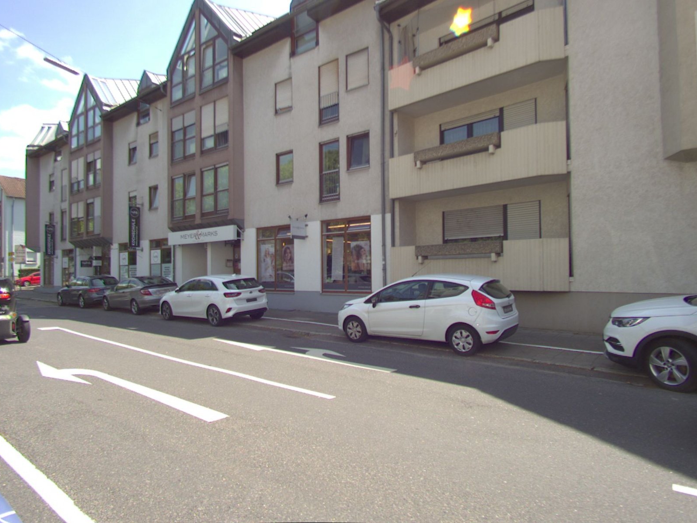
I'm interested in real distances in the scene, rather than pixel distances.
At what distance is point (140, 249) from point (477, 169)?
61.7 feet

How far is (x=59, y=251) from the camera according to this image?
29.7m

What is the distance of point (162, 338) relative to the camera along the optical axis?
1076cm

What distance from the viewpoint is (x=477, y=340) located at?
8003 millimetres

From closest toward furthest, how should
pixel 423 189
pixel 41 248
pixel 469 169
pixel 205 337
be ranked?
pixel 205 337 → pixel 469 169 → pixel 423 189 → pixel 41 248

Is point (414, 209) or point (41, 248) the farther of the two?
point (41, 248)

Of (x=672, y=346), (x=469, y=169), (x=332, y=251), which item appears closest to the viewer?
(x=672, y=346)

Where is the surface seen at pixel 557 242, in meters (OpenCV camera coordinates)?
(4.98, -0.43, 10.81)

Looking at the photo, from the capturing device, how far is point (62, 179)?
1178 inches

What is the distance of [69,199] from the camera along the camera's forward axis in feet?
90.7

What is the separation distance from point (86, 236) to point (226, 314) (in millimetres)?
19171

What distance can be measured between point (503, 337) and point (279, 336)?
18.8 ft

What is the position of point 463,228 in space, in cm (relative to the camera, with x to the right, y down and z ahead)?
(353, -100, 1375)

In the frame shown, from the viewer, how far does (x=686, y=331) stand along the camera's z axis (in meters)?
5.96

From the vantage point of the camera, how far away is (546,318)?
11.1m

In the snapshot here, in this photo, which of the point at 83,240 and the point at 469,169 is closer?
the point at 469,169

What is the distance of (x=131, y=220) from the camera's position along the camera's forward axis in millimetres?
22705

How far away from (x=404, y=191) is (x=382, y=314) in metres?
5.40

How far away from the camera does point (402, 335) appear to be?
29.2 ft

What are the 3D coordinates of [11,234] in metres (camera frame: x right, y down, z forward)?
(-39.95, -3.10, 48.66)

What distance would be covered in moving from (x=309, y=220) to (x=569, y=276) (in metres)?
8.77

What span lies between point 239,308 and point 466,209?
7.46 meters

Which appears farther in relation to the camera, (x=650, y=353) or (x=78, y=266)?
(x=78, y=266)
